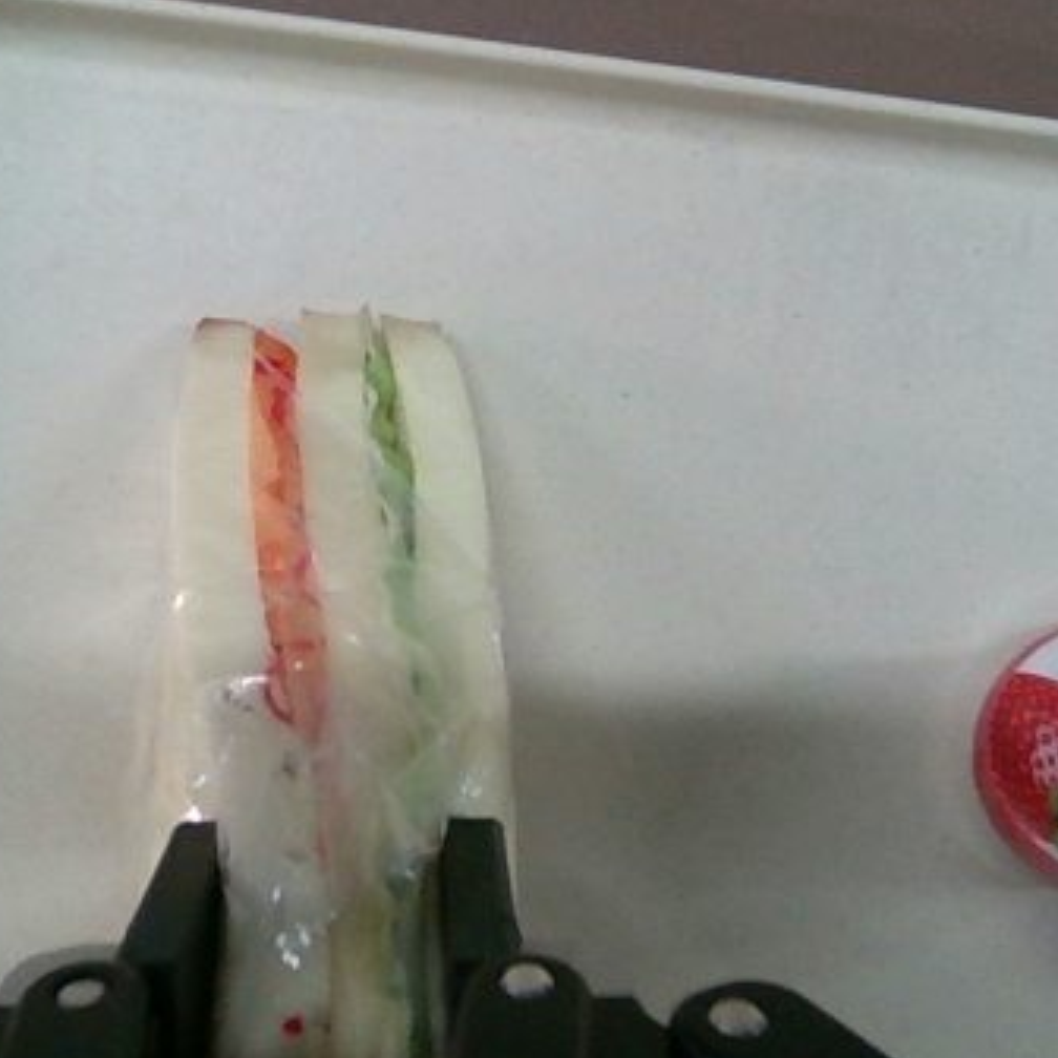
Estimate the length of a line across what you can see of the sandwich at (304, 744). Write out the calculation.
Actual size ≈ 4.7 cm
Edge pixels: (149, 750), (508, 737)
Size in the image = sqrt((508 - 149)^2 + (750 - 737)^2) = 359 px
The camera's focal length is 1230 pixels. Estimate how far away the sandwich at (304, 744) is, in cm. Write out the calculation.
Depth = focal length * actual size / size in the image = 1230 * 4.7 / 359 = 16.1 cm
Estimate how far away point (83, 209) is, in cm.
22.6
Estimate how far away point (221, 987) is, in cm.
13.5
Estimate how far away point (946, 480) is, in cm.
23.3
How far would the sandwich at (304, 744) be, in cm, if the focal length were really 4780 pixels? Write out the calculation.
Depth = focal length * actual size / size in the image = 4780 * 4.7 / 359 = 62.6 cm
